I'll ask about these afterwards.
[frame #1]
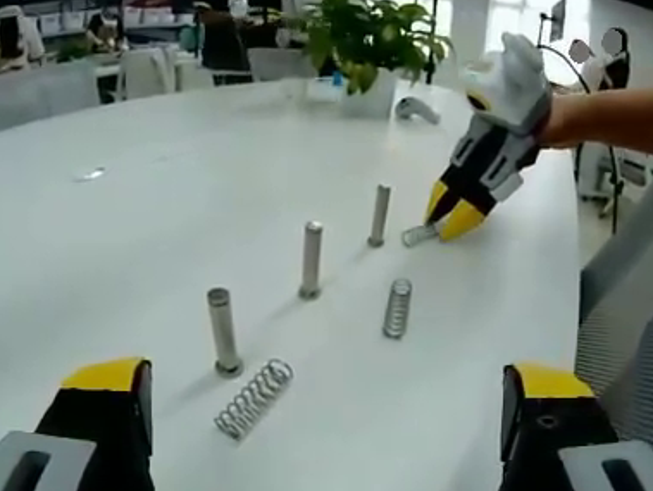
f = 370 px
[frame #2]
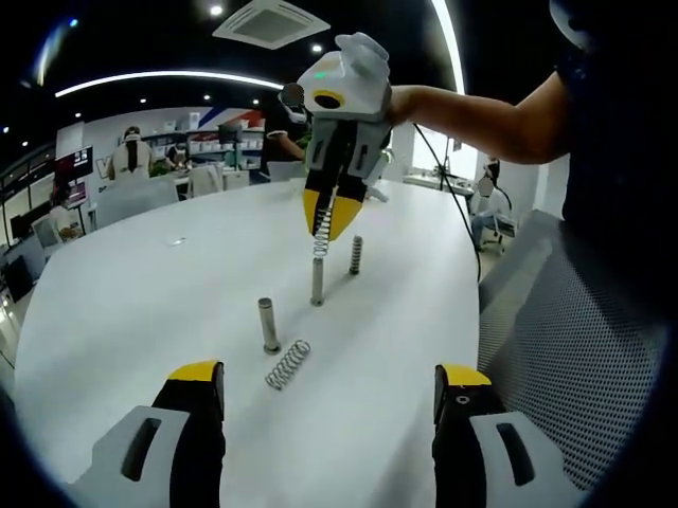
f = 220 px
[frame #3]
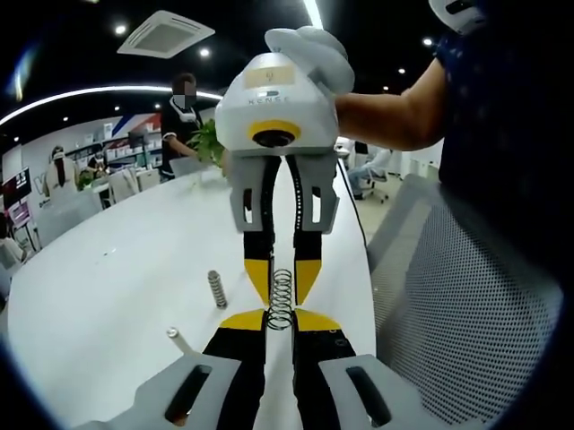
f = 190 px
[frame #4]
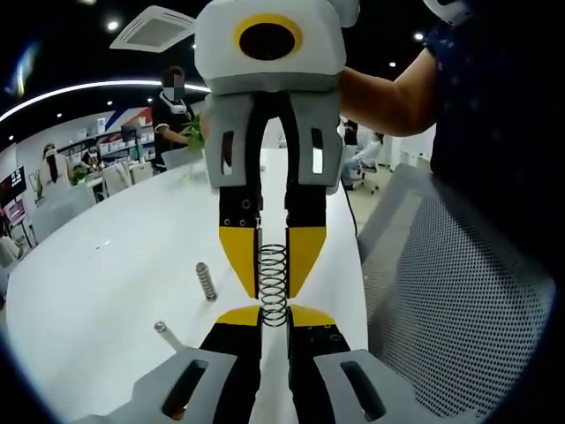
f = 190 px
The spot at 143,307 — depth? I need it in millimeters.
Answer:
188
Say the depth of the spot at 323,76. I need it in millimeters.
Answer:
78
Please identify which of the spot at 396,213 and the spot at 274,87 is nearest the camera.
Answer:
spot at 274,87
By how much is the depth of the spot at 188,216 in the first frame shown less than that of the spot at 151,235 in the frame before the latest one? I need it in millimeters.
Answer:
57
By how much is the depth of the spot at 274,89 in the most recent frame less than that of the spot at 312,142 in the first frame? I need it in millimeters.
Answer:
538
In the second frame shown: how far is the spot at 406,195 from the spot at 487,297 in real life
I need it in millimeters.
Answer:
970
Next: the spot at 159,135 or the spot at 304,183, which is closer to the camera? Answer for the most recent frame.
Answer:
spot at 304,183
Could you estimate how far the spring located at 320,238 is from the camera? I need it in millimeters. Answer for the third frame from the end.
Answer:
227
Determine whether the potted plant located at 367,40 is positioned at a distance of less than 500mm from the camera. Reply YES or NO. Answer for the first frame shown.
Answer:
NO
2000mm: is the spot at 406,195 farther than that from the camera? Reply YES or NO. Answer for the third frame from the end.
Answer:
NO
